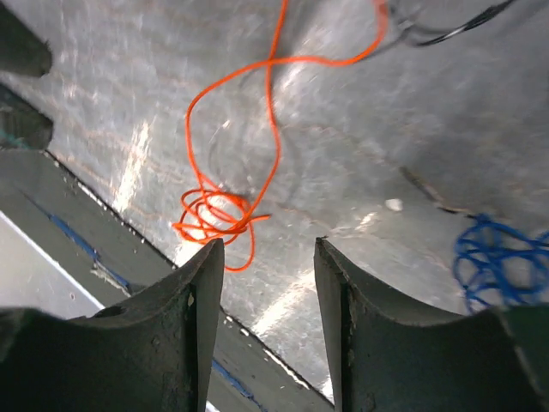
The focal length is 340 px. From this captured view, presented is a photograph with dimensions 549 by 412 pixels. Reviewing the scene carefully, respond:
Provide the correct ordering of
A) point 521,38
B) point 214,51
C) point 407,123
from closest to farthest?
1. point 521,38
2. point 407,123
3. point 214,51

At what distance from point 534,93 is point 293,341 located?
19.5 centimetres

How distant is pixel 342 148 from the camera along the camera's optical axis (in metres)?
0.163

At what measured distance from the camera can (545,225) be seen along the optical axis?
139 millimetres

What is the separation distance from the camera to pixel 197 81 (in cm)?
18.2

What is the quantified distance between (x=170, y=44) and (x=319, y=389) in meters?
0.248

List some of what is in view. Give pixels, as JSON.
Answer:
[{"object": "black cable", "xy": [450, 33]}]

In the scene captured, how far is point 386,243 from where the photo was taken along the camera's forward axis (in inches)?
6.84

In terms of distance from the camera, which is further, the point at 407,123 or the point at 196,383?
the point at 407,123

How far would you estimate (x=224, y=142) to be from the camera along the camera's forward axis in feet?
0.627

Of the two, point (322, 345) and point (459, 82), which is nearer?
point (459, 82)

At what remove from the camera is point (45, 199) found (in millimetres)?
295

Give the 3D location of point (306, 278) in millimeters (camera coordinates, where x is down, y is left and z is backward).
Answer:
(44, -21, -207)

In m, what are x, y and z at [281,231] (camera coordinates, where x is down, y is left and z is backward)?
(0.015, -0.005, -0.200)

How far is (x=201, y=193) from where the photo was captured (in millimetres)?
215

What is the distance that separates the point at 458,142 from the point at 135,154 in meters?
0.192

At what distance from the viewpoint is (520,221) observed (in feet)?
0.467

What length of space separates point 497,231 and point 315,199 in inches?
3.35
